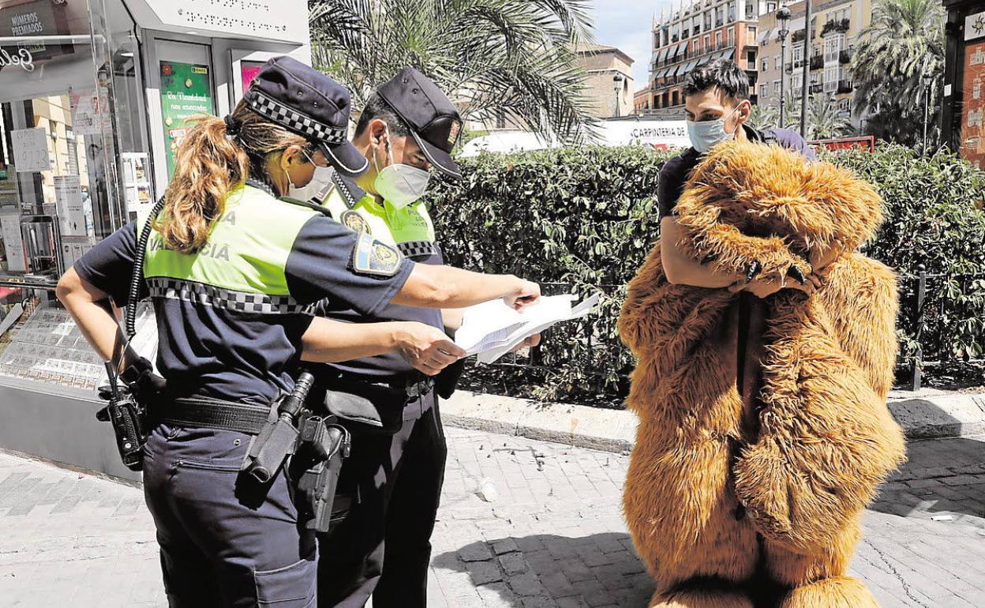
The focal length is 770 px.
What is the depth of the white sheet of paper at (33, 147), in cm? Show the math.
Endpoints: (31, 127), (31, 172)
Actual size: about 29.2 cm
Size in the image = 172 - 127 = 45 px
Distance = focal length * actual size / size in the image = 770 * 29.2 / 45 = 499.6 cm
